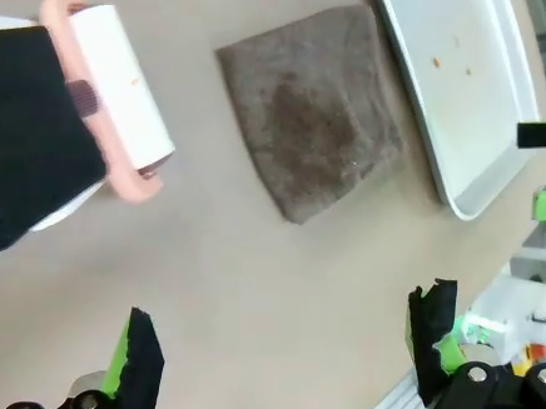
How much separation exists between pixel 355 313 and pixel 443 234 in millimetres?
169

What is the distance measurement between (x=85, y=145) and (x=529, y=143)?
0.30m

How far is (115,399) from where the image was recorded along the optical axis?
3.99 inches

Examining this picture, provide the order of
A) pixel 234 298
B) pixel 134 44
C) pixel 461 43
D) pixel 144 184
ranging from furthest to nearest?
pixel 461 43 > pixel 234 298 > pixel 134 44 > pixel 144 184

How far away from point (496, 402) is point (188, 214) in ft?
0.92

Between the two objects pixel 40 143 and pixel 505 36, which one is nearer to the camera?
pixel 40 143

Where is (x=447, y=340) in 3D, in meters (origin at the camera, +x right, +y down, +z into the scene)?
(0.049, 0.038, 0.116)

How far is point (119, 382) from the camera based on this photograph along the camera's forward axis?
4.22 inches

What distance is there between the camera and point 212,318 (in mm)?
357

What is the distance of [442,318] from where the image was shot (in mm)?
122

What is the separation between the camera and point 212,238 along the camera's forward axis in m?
0.35

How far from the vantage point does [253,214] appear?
1.233 feet

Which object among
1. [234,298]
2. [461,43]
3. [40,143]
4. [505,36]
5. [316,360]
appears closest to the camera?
[40,143]

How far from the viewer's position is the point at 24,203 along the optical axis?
0.504 feet

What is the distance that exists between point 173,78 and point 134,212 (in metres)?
0.10

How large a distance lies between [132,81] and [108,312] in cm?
16.5

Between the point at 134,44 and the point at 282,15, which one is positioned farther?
the point at 282,15

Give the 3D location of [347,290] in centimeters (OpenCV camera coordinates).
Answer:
(7.4, 8.6, 44.1)

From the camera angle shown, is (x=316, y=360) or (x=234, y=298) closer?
(x=234, y=298)

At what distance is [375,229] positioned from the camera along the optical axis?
1.509 ft

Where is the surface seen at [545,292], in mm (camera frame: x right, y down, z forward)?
(501, 164, 721)

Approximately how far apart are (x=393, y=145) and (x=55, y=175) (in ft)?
1.14

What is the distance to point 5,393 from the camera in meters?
0.26
